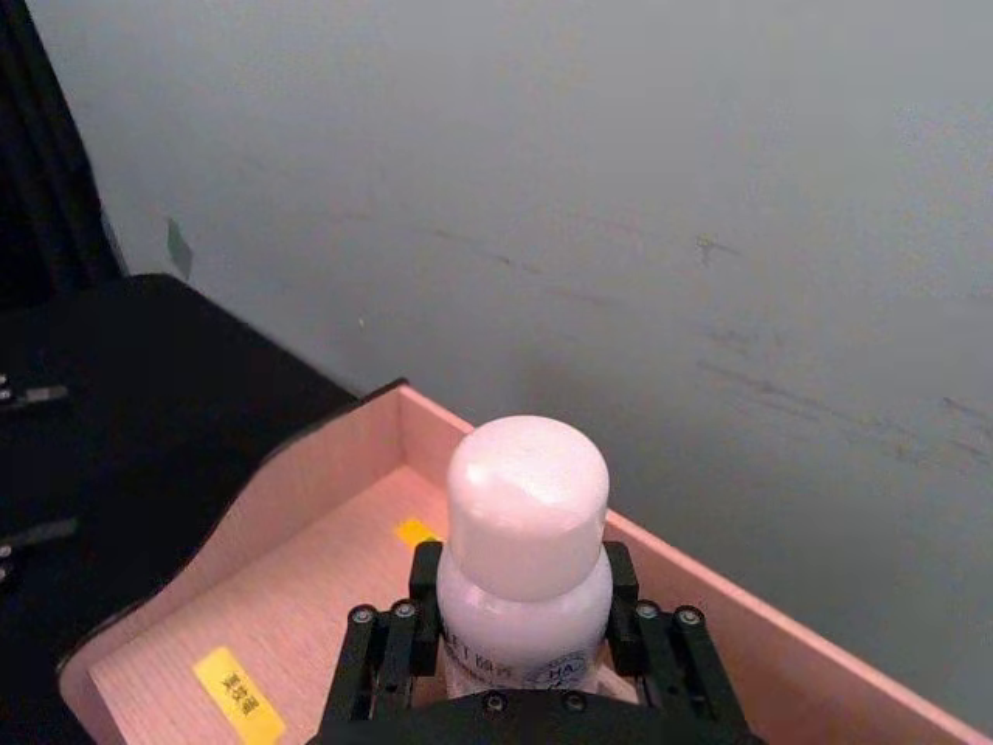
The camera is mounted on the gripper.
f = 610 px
20 millimetres of clearance, enough for the cap?
no
Estimate the camera's range to the cap.
120 millimetres
What is the true 3D distance from the bottle at x=525, y=585 to the cap at x=529, y=481?
22 millimetres
